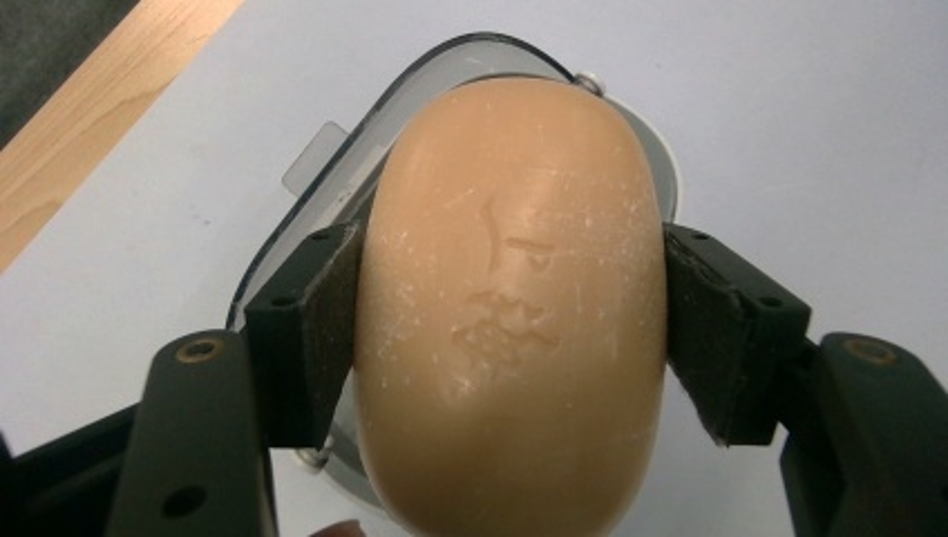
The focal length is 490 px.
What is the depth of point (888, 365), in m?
0.07
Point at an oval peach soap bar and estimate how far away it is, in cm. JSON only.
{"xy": [510, 305], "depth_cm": 7.5}
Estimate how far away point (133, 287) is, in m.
0.19
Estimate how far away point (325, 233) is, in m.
0.10
